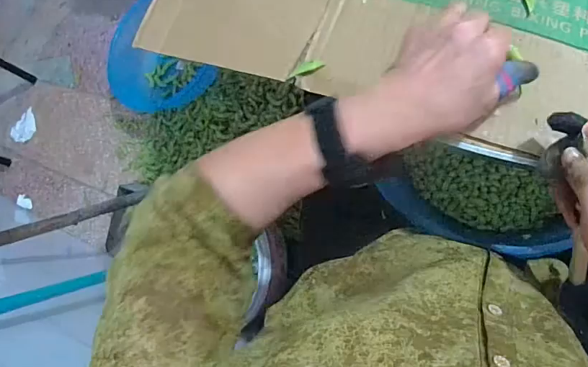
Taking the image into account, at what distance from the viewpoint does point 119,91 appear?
141.6 cm

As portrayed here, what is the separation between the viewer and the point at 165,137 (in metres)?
1.314

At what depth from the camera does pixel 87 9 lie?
155.3cm

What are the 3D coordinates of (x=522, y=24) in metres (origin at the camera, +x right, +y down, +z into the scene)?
(0.208, -0.151, 0.355)

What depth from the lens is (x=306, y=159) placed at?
0.310 m

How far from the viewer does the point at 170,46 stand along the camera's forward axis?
0.460m

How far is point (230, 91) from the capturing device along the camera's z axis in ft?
4.075

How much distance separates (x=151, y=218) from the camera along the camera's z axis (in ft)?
1.011

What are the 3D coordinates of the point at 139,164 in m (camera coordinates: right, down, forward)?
(-0.486, -0.052, 1.321)

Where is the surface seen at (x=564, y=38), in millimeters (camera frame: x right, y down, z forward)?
(248, -137, 341)

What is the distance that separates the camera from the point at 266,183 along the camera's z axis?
1.034 ft

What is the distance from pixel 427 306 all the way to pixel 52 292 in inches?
23.91

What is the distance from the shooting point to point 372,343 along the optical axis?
0.244 m

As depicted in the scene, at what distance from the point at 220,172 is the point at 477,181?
385 millimetres
